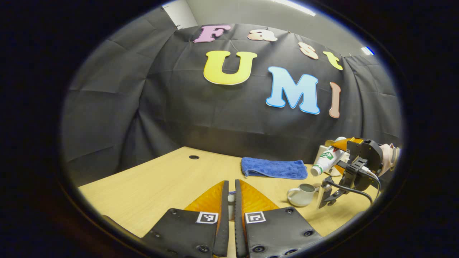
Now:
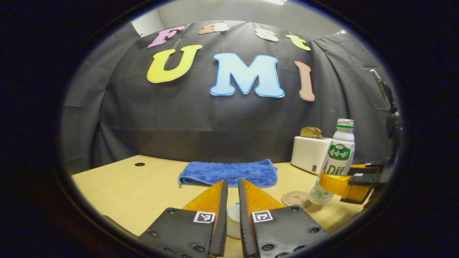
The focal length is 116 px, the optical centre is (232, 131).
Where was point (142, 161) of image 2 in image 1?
[195, 154]
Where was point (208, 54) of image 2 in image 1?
[261, 64]
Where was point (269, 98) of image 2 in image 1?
[309, 114]
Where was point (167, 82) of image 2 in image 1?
[227, 85]
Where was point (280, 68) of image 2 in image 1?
[319, 89]
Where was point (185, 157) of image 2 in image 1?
[235, 152]
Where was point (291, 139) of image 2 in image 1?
[317, 147]
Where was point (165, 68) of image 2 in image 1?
[223, 71]
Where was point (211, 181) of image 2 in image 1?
[268, 173]
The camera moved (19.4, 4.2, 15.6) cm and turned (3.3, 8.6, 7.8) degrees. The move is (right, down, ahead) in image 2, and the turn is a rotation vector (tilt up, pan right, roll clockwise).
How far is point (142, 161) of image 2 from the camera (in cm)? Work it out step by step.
Same point in image 1: (195, 154)
Lens distortion: too large to triangulate
Depth ≈ 48.4 cm
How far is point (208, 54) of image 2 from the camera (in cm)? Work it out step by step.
Same point in image 1: (261, 64)
Lens distortion: too large to triangulate
Depth ≈ 57.7 cm
